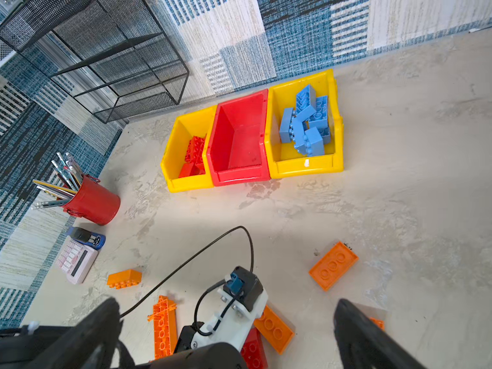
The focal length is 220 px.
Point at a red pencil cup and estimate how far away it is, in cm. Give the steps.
Position in the image: (95, 204)
Edge pixels: (76, 193), (112, 217)
Size in the image = √((112 - 76)² + (217 - 193)²) = 43 px
Physical size ≈ 10.9 cm
Depth = focal length × physical size / size in the image = 220 × 10.9 / 43 = 55.8 cm
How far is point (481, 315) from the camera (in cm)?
24.1
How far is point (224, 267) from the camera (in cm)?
39.8
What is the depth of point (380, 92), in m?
0.428
